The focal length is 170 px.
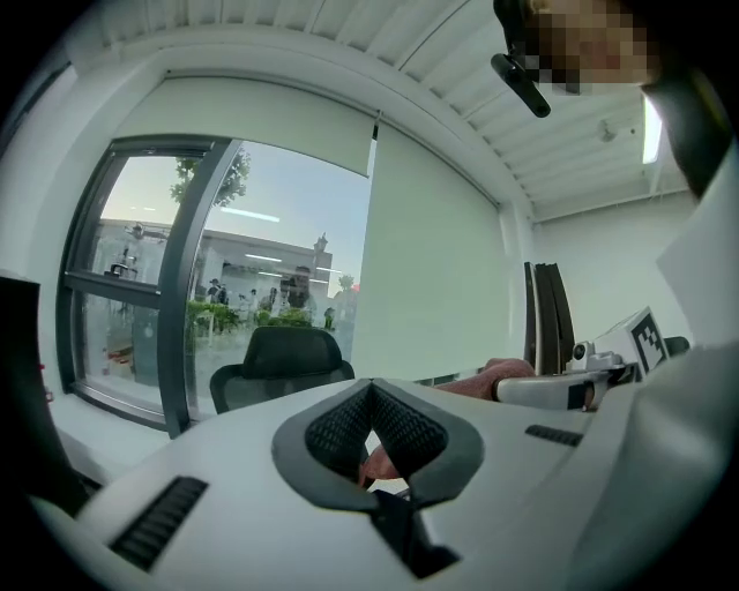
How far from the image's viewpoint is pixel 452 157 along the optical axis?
1.322 m

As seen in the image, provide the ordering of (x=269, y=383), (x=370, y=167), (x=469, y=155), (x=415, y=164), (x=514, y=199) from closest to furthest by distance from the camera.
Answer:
(x=269, y=383), (x=370, y=167), (x=415, y=164), (x=469, y=155), (x=514, y=199)

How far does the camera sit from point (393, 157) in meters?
1.028

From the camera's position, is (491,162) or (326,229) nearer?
(326,229)

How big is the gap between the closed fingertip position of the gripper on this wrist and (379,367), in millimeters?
832

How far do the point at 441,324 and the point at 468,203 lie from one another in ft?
3.903

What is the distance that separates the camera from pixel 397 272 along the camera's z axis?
96.0 cm

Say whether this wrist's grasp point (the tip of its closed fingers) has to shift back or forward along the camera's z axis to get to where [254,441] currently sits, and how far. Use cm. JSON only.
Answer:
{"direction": "back", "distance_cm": 6.3}

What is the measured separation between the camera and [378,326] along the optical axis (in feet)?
2.906

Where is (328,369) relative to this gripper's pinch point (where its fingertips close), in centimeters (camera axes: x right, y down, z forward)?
(-16.7, 24.3, 53.0)

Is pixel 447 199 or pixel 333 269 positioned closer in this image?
pixel 333 269

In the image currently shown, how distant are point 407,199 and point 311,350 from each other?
3.421 ft

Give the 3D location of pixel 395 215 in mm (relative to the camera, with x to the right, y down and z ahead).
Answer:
(157, -475, 987)

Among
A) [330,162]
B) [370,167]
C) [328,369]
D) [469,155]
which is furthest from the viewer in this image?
[469,155]

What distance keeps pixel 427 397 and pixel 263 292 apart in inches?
32.36

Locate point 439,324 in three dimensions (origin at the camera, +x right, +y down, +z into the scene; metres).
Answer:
(0.459, 0.201, 1.088)

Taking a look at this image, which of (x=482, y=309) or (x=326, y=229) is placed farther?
(x=482, y=309)

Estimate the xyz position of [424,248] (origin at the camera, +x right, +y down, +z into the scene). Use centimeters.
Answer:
(35.3, -29.3, 107.1)

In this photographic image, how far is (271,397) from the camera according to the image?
0.475m

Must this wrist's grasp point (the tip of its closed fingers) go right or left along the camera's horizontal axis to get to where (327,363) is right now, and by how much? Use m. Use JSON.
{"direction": "left", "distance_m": 0.170}

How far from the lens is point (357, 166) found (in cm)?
89.4

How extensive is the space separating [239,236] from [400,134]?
137.6 centimetres

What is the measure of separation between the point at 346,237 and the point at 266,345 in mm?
631

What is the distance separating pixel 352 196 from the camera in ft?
2.914

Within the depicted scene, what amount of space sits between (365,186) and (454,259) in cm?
80.3

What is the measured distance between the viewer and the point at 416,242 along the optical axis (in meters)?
1.042

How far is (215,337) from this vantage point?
0.623 meters
